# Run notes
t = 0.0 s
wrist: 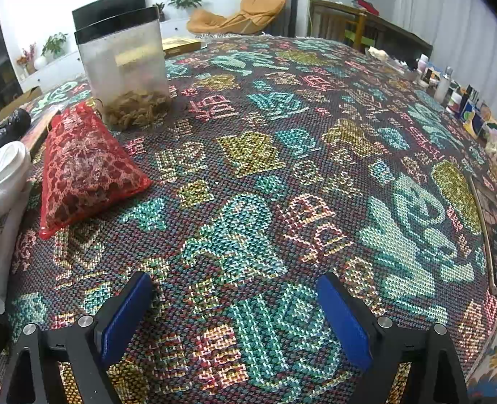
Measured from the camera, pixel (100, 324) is 5.8 centimeters away.
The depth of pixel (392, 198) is 15.7 centimeters.
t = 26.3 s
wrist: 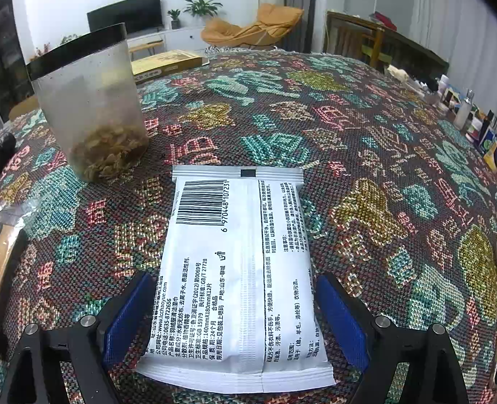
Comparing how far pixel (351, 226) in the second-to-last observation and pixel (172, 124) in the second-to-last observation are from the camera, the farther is pixel (172, 124) in the second-to-last observation.
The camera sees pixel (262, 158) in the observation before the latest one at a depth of 17.4 centimeters.
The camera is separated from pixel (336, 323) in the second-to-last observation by 8.4 centimeters.
